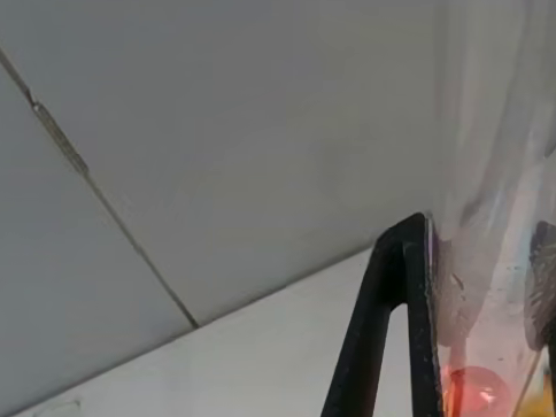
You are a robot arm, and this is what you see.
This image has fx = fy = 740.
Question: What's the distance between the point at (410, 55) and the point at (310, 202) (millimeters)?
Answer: ~111 mm.

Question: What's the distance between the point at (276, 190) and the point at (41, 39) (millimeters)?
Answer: ~154 mm.

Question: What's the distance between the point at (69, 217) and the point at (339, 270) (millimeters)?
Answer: ~182 mm.

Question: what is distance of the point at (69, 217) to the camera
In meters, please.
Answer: ~0.421 m.

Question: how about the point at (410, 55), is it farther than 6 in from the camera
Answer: Yes.

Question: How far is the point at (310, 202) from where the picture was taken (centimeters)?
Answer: ~46.7 cm.

